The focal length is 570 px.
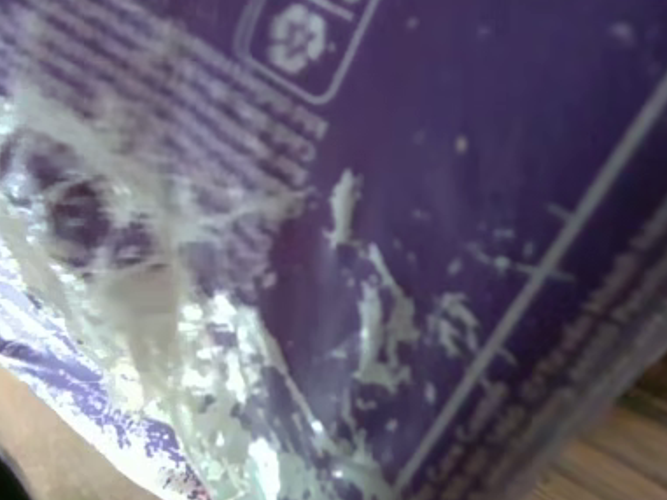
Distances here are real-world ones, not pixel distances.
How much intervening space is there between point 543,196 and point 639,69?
1.3 centimetres

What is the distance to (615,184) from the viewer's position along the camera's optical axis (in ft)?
0.166

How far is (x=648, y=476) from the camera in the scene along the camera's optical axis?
9.4 centimetres

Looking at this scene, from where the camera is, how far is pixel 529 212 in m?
0.053

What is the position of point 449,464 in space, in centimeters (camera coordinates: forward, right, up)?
(6.1, 1.2, -2.3)

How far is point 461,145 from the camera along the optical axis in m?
0.056

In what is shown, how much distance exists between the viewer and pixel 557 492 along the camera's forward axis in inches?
4.16

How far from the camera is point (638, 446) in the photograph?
9.4cm

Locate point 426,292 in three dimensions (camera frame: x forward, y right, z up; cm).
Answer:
(5.8, 0.9, -0.4)

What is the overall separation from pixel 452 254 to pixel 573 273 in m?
0.011

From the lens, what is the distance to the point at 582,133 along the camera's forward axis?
0.167 ft

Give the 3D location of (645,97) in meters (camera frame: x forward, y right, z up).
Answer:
(0.049, 0.026, 0.013)

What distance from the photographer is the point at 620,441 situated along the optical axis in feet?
0.313

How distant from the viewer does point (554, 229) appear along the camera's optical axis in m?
0.053
